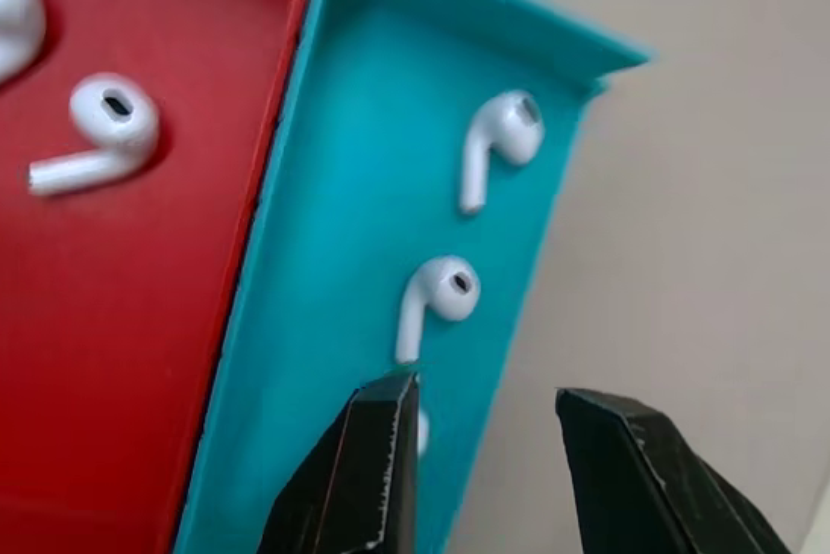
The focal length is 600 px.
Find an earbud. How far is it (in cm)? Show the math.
Pixel: (114, 114)
Opposite edges: (73, 190), (134, 84)
Size in the image = √((134 − 73)² + (190 − 84)²) = 122 px
Actual size ≈ 2.6 cm
Distance from the camera = focal length × actual size ÷ size in the image = 600 × 2.6 ÷ 122 = 12.8 cm
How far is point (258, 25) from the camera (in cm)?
13.3
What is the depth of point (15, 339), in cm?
13.4
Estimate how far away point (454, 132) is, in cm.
15.2
